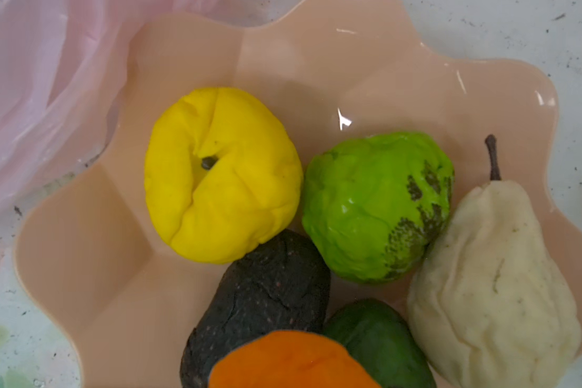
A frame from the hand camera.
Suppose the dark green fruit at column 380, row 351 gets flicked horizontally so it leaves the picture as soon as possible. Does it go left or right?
right

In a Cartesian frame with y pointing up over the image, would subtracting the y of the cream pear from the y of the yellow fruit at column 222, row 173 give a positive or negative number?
positive

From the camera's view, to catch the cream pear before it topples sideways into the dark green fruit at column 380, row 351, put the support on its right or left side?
left

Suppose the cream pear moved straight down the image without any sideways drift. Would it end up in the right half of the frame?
yes

